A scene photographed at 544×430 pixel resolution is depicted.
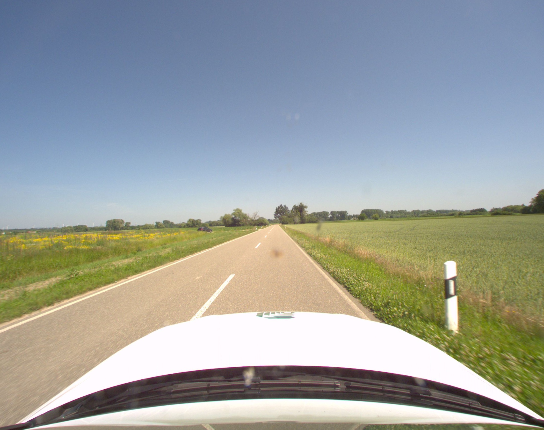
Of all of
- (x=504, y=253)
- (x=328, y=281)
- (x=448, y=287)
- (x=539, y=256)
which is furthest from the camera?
(x=504, y=253)

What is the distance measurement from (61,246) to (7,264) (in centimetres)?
1095

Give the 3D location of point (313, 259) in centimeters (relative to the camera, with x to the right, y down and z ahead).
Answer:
(174, 186, 981)

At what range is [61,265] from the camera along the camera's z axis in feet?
38.6

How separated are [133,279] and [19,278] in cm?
715

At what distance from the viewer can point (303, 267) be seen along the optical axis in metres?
8.02

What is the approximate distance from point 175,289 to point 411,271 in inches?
243

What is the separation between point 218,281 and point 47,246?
24818mm

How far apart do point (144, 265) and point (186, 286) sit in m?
3.54

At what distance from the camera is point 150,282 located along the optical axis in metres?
6.31

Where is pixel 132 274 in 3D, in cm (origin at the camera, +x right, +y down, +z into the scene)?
(-440, 186, 731)

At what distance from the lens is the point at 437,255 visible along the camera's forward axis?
10.7 metres

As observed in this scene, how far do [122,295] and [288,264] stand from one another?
5225 mm

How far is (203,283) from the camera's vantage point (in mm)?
6044

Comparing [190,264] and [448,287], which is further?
[190,264]

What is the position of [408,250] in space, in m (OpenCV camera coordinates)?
(7.45, 1.91, 12.74)

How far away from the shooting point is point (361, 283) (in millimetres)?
5284

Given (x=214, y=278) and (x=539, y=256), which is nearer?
(x=214, y=278)

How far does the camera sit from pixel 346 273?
6288mm

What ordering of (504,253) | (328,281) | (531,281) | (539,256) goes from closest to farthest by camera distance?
(328,281) < (531,281) < (539,256) < (504,253)

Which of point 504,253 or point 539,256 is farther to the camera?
point 504,253

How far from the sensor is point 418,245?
46.0ft

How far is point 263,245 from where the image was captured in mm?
16404
